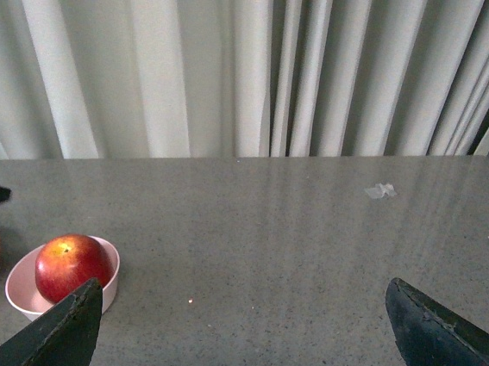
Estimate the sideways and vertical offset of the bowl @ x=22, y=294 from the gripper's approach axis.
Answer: 8 in to the left, 8 in down
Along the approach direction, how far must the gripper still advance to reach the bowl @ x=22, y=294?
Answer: 8 in
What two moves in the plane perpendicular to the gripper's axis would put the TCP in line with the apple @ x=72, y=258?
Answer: 6 in to the left, 6 in down
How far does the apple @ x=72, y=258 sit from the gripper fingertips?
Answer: 11 in
